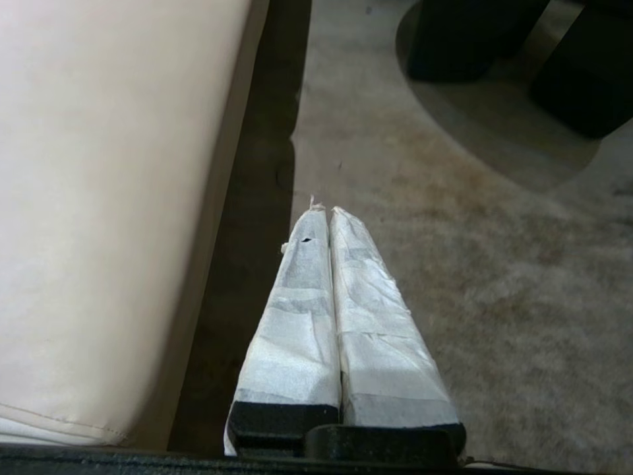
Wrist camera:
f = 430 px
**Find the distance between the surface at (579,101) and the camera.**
46.6 in.

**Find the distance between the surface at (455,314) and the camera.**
33.4 in.

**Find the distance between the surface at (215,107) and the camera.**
16.9 in.

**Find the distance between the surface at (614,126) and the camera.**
46.1 in.

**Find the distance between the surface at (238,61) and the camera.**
19.7 in.

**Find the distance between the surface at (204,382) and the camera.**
27.0 in.

